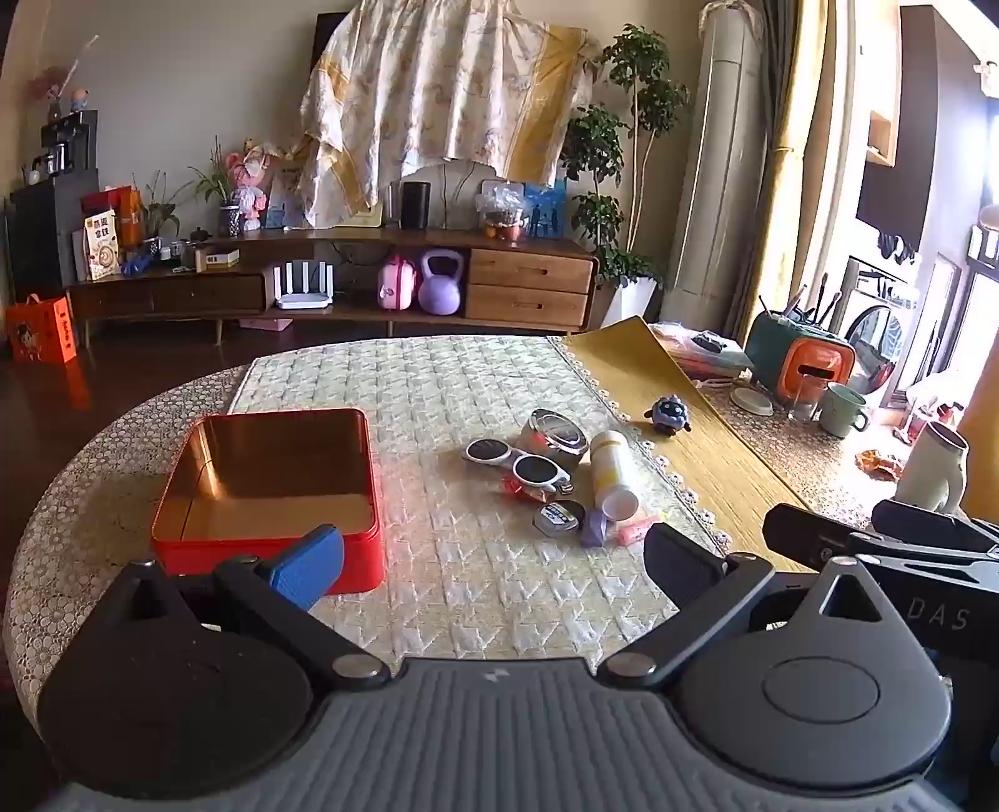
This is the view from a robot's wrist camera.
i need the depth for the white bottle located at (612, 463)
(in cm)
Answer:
45.8
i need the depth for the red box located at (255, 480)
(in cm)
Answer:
43.7
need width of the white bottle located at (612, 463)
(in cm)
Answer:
4.3
